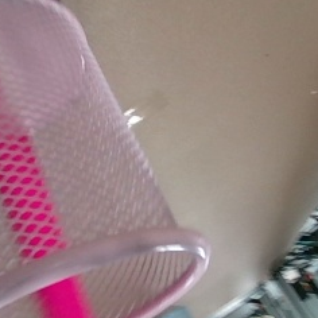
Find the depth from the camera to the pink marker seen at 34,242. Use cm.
Approximately 14.0 centimetres
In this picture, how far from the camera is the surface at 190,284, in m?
Approximately 0.195 metres
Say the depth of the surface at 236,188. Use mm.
Approximately 558 millimetres
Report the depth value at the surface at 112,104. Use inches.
Approximately 7.0 inches
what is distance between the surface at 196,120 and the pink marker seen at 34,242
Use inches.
Approximately 8.8 inches
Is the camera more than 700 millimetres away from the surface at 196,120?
No
